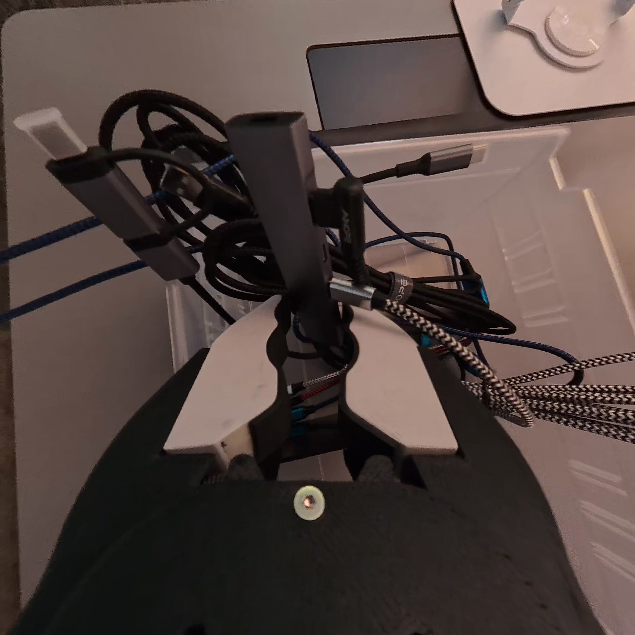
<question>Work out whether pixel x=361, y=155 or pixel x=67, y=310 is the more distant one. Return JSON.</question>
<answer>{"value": "pixel x=67, y=310"}</answer>
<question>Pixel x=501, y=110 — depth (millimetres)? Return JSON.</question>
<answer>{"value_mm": 260}</answer>
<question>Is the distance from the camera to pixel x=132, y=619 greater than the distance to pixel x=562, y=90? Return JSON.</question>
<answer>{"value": false}</answer>
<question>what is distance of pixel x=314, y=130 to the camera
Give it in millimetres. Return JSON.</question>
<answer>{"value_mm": 248}</answer>
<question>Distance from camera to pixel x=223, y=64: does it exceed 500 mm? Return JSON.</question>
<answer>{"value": false}</answer>
